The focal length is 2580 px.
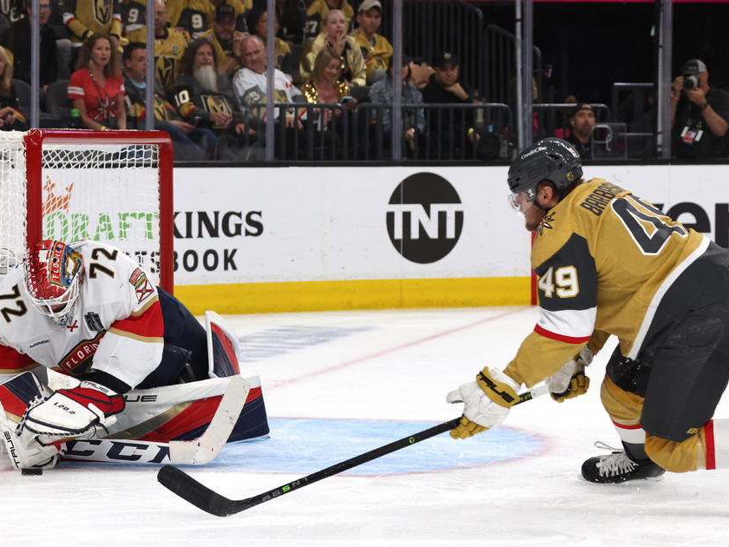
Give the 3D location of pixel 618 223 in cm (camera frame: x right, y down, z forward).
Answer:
(58, -11, 587)

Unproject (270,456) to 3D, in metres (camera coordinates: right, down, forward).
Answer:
(-0.28, 0.53, 7.56)

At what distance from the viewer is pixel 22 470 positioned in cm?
698

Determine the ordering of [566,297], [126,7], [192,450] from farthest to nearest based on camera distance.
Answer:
[126,7] > [192,450] > [566,297]

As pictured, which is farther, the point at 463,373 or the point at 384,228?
the point at 384,228

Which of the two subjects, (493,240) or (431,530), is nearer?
(431,530)

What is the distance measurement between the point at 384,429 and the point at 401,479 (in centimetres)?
145

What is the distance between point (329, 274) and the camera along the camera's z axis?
51.7ft

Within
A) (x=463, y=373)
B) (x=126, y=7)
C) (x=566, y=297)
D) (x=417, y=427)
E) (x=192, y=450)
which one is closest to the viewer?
(x=566, y=297)

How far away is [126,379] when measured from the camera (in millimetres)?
6812

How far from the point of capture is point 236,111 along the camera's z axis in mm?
15659

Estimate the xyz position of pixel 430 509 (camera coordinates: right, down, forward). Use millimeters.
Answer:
(163, 578, 6337)

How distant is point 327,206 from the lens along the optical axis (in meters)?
15.7

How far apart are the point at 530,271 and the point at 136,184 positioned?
6141 mm

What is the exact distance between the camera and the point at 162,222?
29.6ft

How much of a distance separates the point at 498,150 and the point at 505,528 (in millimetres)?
10626

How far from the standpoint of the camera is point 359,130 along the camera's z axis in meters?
16.1

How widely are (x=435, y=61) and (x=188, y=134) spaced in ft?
7.19

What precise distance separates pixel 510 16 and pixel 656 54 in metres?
1.10

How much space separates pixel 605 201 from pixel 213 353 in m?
2.06

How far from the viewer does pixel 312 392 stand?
32.4 feet

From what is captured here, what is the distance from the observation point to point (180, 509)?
6.29m

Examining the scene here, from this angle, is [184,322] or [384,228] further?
[384,228]
